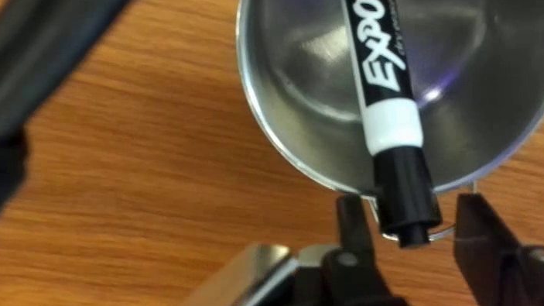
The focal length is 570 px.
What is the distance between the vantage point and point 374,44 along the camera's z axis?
16.9 centimetres

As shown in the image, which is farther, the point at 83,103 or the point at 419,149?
the point at 83,103

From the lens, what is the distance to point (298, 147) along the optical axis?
0.578ft

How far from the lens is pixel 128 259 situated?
26.5 cm

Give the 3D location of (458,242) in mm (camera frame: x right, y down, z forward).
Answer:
(50, 24, 147)

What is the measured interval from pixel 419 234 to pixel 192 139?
4.82 inches

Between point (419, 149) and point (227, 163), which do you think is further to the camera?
point (227, 163)

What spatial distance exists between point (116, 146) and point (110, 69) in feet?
0.107

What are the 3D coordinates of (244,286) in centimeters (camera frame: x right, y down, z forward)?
(-0.5, 2.6, 11.1)

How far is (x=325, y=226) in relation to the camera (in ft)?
0.846

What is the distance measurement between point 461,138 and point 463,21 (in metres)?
0.051

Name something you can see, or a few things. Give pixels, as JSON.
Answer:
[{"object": "wire handle", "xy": [445, 233]}]

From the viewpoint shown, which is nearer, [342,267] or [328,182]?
[342,267]

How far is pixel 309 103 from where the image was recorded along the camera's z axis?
227 mm

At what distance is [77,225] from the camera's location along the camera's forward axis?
0.260 meters

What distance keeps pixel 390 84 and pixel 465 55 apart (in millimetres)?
62

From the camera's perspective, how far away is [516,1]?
0.587ft

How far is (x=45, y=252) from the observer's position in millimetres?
265
